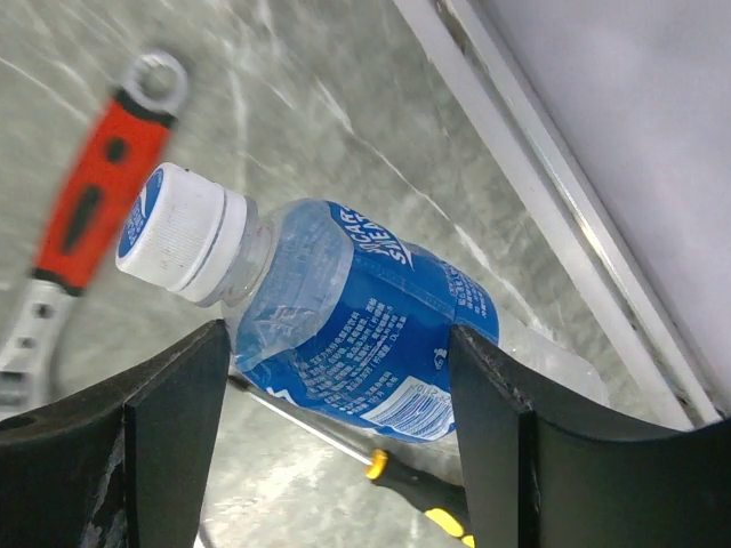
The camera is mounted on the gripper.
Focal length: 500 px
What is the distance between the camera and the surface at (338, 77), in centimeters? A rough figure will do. 27
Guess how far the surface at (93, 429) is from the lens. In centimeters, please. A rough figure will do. 7
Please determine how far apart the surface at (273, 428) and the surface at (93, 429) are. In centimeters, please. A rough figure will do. 24
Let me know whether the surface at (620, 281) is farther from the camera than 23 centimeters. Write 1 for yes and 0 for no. 1
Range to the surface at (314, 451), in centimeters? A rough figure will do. 30
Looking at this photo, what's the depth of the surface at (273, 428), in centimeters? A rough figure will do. 30
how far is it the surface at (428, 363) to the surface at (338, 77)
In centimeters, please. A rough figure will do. 19
